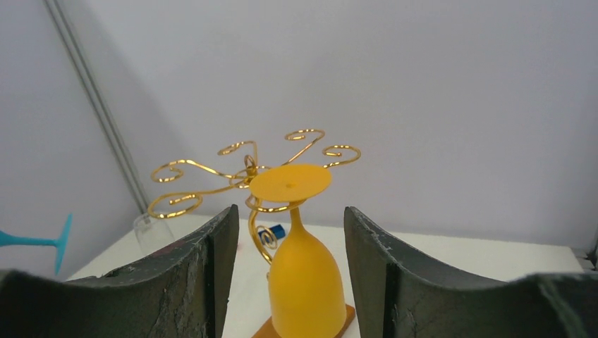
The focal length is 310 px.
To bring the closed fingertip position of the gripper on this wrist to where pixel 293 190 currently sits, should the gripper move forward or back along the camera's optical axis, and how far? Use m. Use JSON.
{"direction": "forward", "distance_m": 0.117}

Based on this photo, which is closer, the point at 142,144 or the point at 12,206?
the point at 12,206

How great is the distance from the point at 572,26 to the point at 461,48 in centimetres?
15.1

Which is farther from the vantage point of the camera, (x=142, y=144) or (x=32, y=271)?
(x=142, y=144)

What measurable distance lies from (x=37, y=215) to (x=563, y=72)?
1156 millimetres

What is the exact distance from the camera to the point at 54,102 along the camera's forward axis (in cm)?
79.1

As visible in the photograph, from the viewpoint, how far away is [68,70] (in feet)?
2.686

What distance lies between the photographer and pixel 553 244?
2.008ft

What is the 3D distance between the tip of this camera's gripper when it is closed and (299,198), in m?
0.104

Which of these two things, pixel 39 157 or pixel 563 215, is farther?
pixel 39 157

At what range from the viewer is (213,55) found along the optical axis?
0.707 m

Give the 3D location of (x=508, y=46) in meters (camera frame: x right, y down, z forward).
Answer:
(0.347, -0.208, 0.501)

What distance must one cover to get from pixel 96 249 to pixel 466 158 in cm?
101.5

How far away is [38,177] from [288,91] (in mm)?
670

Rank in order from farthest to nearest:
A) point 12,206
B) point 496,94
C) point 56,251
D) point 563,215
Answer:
point 56,251 → point 12,206 → point 563,215 → point 496,94

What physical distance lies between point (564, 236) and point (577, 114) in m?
0.252

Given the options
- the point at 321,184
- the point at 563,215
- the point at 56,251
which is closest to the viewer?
the point at 321,184

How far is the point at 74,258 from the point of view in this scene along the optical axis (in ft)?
2.764

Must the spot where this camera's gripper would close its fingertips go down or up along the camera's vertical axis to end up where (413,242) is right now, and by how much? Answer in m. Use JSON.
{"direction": "down", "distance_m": 0.139}

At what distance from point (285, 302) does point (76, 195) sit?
825 mm

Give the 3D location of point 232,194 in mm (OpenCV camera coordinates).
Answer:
(-193, 68, 880)

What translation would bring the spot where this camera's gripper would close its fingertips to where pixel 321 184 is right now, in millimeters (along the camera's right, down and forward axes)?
(23, -9, 118)

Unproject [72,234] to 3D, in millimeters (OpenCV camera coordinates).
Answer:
(-628, 176, 837)

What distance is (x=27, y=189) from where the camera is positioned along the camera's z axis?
740 mm

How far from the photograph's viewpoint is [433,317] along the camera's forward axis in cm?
5.4

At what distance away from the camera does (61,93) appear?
0.806 m

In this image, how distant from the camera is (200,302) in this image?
0.289ft
